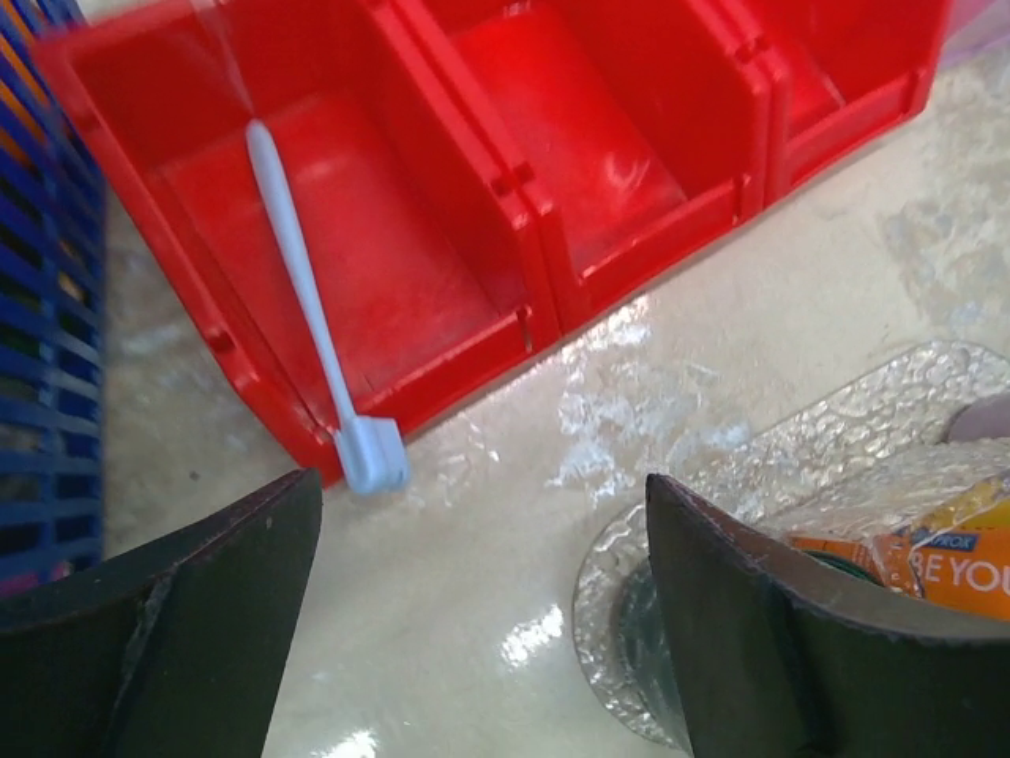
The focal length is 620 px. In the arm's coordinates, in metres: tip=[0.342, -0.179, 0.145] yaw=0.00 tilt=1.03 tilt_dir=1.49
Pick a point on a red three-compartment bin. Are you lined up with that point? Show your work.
Red three-compartment bin: pixel (502, 165)
Going straight down, the gripper lands at: (452, 492)
Error right in the picture ≈ 0.012 m
Error up in the picture ≈ 0.118 m
Picture right, in the arm's axes = (cos(yaw), sin(yaw)) = (cos(0.00), sin(0.00)) = (1.000, 0.000)
Picture up, in the arm's axes = (-sin(yaw), cos(yaw)) = (0.000, 1.000)
Move = error right · picture right + error up · picture up = 0.012 · (1.000, 0.000) + 0.118 · (0.000, 1.000) = (0.012, 0.118) m
Target = tip + move = (0.342, -0.179) + (0.012, 0.118) = (0.354, -0.061) m
Length of the move = √(0.012² + 0.118²) = 0.119 m
Lined up (within 0.02 m)? 0.119 ≥ 0.02, so no
